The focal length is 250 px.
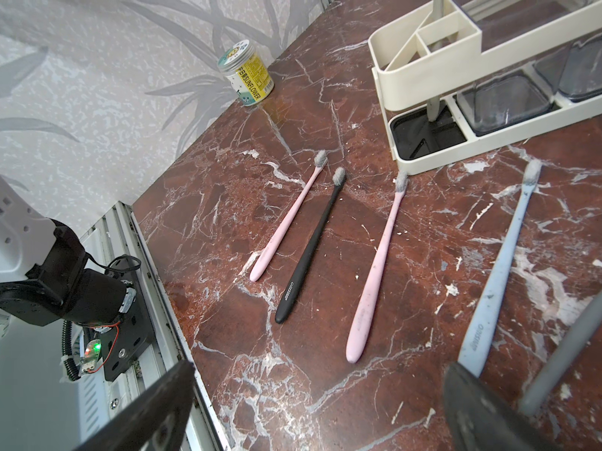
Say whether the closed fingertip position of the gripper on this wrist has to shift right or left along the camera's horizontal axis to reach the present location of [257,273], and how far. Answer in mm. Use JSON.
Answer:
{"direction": "left", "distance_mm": 56}

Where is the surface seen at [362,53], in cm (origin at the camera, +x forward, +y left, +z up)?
(46.2, -11.4, 29.5)

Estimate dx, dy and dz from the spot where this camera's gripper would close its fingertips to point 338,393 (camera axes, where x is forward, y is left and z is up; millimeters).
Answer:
(109, -25, -76)

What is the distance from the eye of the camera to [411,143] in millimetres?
281

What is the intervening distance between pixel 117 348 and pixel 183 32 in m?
0.58

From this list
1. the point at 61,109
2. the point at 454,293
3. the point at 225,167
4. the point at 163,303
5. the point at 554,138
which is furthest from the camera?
the point at 61,109

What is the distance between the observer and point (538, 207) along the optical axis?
20.2 cm

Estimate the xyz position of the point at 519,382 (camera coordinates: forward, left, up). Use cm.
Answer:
(15.7, -14.3, -9.6)

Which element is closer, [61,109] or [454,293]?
[454,293]

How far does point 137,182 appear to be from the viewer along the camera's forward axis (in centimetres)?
62.9

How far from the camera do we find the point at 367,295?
224 mm

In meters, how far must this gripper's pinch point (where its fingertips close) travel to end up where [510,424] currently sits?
0.06

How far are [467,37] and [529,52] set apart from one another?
0.05 metres

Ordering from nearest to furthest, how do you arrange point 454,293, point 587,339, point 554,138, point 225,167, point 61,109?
point 587,339, point 454,293, point 554,138, point 225,167, point 61,109

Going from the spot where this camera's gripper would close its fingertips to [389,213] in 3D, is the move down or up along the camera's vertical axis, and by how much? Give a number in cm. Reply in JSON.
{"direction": "up", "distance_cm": 6.3}

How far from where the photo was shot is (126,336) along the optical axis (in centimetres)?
34.2

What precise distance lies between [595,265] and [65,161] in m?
0.79

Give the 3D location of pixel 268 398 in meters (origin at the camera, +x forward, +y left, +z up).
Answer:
(0.228, 0.029, -0.145)

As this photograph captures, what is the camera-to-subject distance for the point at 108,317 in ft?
1.16

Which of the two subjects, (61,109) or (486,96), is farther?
(61,109)

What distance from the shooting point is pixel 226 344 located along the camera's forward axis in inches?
11.00

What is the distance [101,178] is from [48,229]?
34.0cm

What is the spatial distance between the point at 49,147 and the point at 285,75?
484mm

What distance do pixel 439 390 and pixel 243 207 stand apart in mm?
313

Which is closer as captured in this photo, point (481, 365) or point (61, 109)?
point (481, 365)

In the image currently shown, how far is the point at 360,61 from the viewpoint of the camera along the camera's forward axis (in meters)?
0.45

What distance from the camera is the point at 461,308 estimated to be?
0.632 ft
